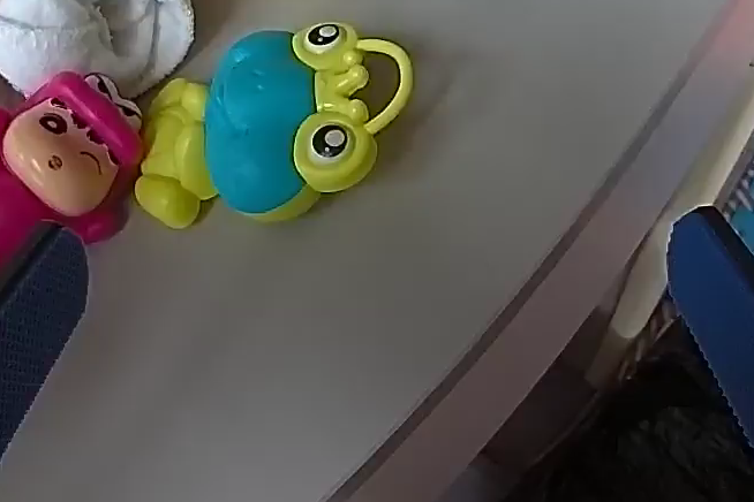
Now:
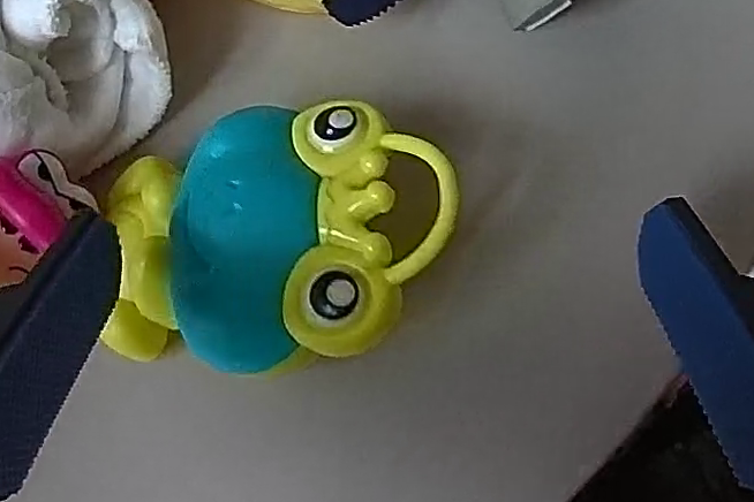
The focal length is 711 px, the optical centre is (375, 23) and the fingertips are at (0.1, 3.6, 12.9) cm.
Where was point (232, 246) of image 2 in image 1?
[256, 116]
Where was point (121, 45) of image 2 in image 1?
out of view
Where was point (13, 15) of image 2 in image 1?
out of view
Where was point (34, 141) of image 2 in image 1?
[92, 67]
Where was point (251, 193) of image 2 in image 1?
[268, 81]
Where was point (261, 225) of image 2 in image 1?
[275, 101]
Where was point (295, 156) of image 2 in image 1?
[296, 57]
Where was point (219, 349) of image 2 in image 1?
[247, 192]
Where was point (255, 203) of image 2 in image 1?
[270, 87]
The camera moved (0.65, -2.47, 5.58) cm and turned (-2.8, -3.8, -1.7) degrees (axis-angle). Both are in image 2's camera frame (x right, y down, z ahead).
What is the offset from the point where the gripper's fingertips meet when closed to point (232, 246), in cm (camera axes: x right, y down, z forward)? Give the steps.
In image 1: (256, 116)
Lens distortion: small
Without the rotation = (256, 116) rotated by (2.8, 3.8, 1.7) degrees = (302, 77)
Parallax in y = 77 - 246 = -169 px
Pixels from centre = 77 - 23 = 54 px
Depth = (focal length * move down - pixels from centre * move ahead) / parallax = (711 * (-2.47) - 54 * 5.58) / (-169) = (-1756.17 - 301.32) / (-169) = -2057.49 / (-169) = 12.2 cm
Right of the camera ~ -2.6 cm
Down from the camera ~ 4.0 cm
From the fingertips = (right, down, depth) - fingertips = (-2.6, 4.0, 12.2) - (0.1, 3.6, 12.9) = (-2.7, 0.4, -0.7) cm
Would the fingertips close on that exact spot? maybe
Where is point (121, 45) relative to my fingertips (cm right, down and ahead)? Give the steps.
In image 1: out of view, so can't triangulate
Depth ~ 15.5 cm
Right of the camera ~ -5.8 cm
Down from the camera ~ 0.5 cm
From the fingertips = (right, down, depth) - fingertips = (-5.8, 0.5, 15.5) - (0.1, 3.6, 12.9) = (-5.9, -3.1, 2.6) cm
Would the fingertips close on that exact spot? no
